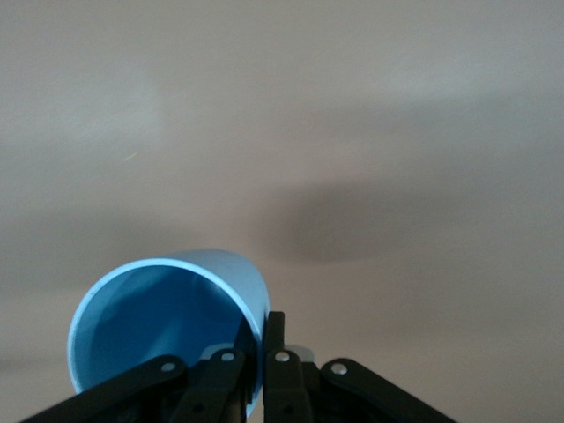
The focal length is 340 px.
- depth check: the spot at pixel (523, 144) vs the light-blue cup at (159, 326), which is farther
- The spot at pixel (523, 144).
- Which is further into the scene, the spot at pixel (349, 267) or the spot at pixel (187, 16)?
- The spot at pixel (349, 267).
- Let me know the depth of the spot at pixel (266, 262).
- About 36 cm.
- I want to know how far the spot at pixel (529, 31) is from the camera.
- About 31 cm.
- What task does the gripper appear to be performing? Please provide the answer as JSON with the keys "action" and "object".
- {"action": "gripping", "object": "light-blue cup"}
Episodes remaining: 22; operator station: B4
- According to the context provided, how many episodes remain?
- 22 episodes
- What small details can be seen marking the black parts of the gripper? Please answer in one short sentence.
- The black parts are marked by small, round, silver-coloured screw heads.
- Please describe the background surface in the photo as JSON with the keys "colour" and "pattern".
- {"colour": "greyish beige", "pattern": "plain, with soft shadows"}
